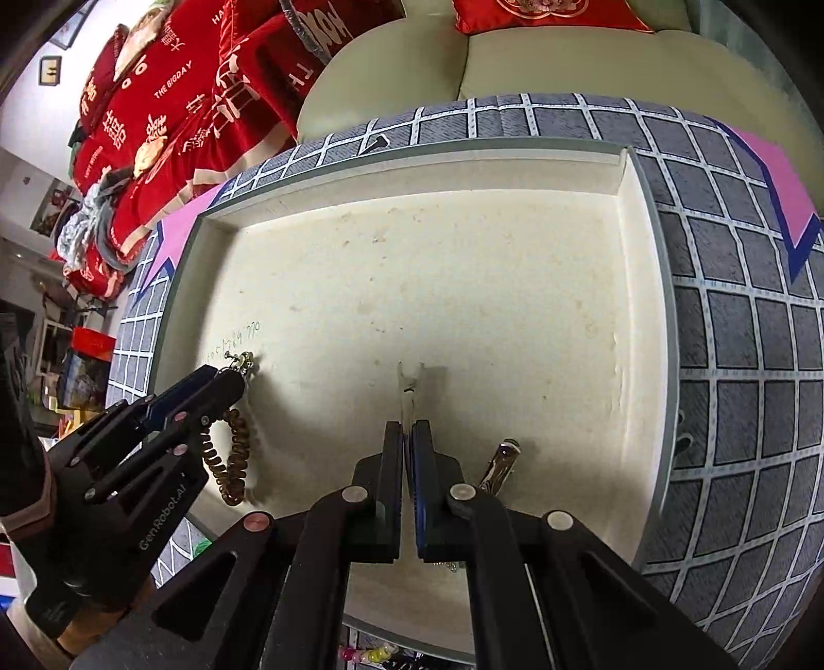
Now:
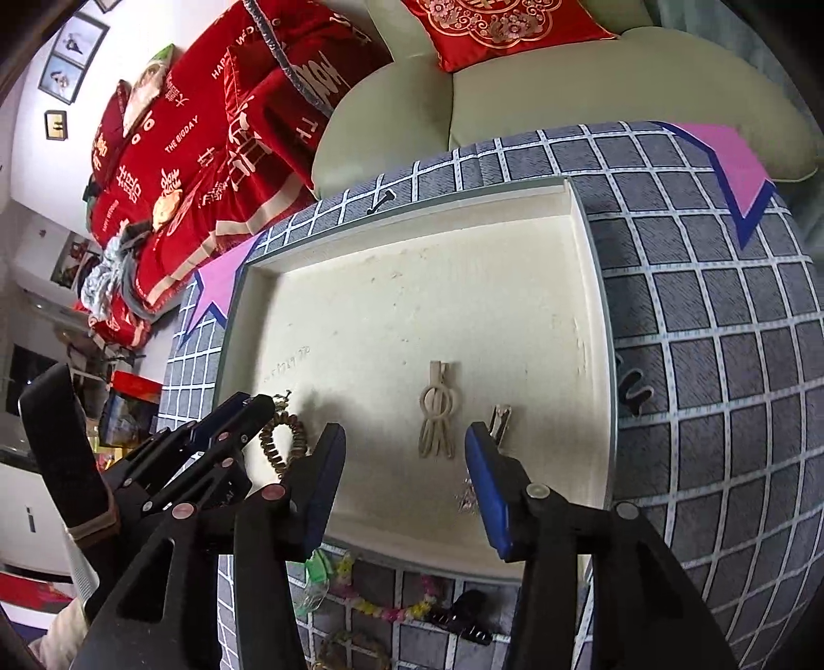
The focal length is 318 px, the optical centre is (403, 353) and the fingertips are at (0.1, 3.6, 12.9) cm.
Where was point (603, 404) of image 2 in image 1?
[643, 452]
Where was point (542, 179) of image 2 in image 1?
[585, 141]
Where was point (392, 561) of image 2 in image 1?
[349, 620]
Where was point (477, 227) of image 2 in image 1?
[492, 190]
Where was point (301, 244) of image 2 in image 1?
[264, 192]
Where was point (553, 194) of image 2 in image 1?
[599, 164]
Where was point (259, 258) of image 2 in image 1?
[215, 208]
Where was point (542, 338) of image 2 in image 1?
[569, 352]
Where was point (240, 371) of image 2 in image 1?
[181, 344]
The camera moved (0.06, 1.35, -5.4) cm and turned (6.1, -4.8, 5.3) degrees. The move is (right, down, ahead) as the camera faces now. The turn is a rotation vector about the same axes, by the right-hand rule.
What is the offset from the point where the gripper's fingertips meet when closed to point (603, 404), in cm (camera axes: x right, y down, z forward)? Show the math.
Same point in image 1: (643, 452)
Lens distortion: too large to triangulate
Estimated depth ≈ 12.1 cm
Right of the camera ≈ 9.0 cm
Down from the camera ≈ 2.3 cm
Offset = (right, down, depth) - fingertips = (9.0, 2.3, 12.1) - (0.1, 3.6, 12.9) = (8.9, -1.3, -0.8) cm
If I closed now, would that point be between the fingertips? no
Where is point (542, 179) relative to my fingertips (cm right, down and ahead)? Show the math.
Same point in image 1: (585, 141)
Lens distortion: too large to triangulate
Estimated depth ≈ 15.4 cm
Right of the camera ≈ 8.2 cm
Down from the camera ≈ -10.3 cm
Offset = (right, down, depth) - fingertips = (8.2, -10.3, 15.4) - (0.1, 3.6, 12.9) = (8.1, -13.9, 2.5) cm
If I closed now, would that point be between the fingertips? no
